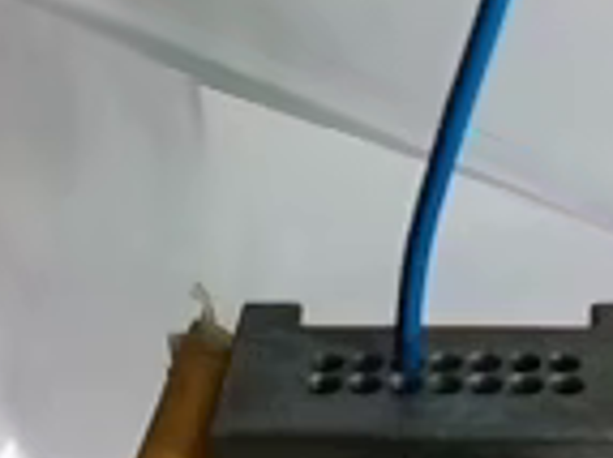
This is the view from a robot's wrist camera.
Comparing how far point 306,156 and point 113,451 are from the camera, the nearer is point 306,156.
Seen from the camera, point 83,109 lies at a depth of 20 inches.
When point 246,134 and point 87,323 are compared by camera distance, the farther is point 87,323.
